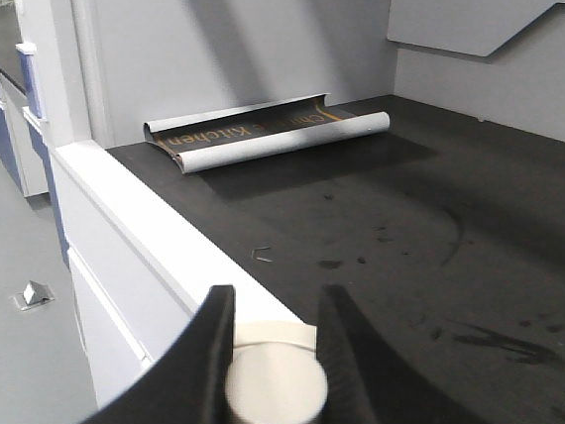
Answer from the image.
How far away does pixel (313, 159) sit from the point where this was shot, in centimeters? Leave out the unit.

80.6

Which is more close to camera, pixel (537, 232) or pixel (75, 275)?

pixel (537, 232)

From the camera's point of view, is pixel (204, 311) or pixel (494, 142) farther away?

pixel (494, 142)

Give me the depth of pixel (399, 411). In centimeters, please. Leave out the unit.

6.8

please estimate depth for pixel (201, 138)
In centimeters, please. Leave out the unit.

87.2

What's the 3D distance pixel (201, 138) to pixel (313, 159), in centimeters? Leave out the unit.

21.2

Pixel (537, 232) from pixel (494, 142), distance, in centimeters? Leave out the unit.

33.8

